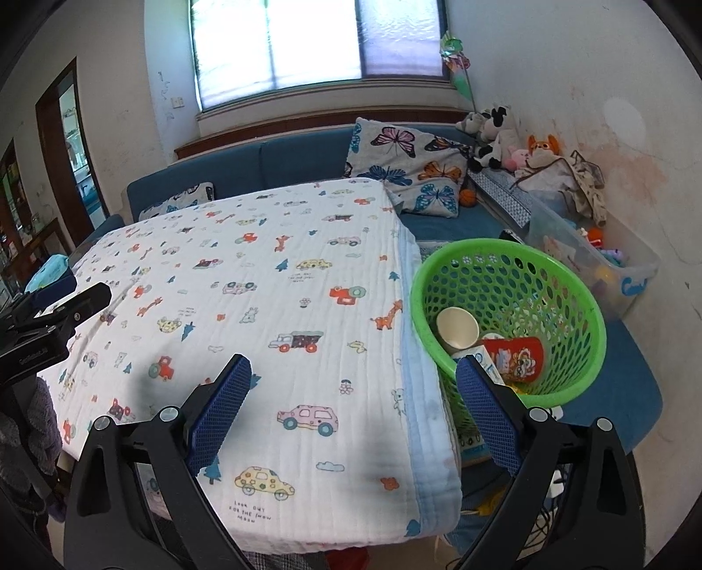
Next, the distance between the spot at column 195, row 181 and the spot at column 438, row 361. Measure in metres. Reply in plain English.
My estimate is 1.620 m.
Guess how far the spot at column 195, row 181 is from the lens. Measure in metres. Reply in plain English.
Looks like 1.315 m.
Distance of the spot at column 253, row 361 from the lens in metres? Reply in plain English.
0.262 m, roughly.
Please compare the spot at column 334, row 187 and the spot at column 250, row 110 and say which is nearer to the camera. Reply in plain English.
The spot at column 334, row 187 is the nearer one.
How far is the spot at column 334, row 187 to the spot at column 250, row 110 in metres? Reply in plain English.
Around 1.697 m.
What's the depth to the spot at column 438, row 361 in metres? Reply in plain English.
It's about 0.243 m away.
